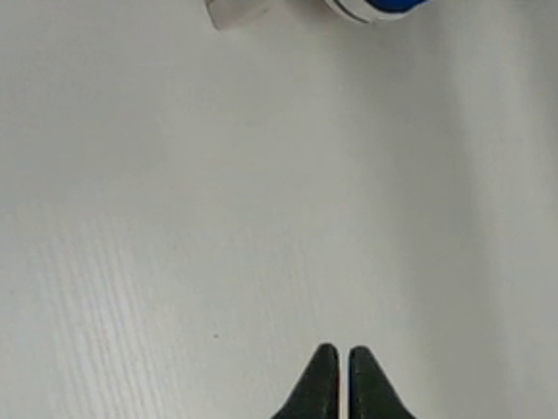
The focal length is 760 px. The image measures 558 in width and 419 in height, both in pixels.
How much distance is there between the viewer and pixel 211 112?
1.308 feet

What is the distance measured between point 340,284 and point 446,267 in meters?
0.09

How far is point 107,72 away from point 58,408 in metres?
0.15

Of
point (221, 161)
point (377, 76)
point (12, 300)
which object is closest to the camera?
point (12, 300)

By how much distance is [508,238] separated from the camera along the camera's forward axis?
0.53 meters

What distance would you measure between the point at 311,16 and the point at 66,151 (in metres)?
0.17

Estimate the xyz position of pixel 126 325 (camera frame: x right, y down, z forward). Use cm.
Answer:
(-7.1, 5.5, 36.0)

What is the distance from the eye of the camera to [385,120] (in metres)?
0.47

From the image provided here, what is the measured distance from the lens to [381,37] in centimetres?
47.7

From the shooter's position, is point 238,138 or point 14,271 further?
point 238,138

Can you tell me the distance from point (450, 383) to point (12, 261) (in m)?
0.28

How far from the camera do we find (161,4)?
1.272 ft

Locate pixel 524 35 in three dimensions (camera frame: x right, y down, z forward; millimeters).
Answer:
(185, -131, 568)

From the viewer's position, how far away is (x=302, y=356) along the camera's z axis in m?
0.42

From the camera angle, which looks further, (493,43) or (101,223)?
(493,43)

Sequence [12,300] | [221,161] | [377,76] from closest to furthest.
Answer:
[12,300] → [221,161] → [377,76]

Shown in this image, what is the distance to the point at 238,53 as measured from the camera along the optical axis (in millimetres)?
413

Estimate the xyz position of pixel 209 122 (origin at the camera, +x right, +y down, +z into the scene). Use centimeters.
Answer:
(-3.5, -4.4, 39.7)

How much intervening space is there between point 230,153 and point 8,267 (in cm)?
12.6

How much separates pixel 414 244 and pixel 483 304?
7.8 centimetres

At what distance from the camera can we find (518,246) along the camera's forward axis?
537mm

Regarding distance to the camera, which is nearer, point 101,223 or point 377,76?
point 101,223

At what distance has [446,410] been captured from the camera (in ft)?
1.57
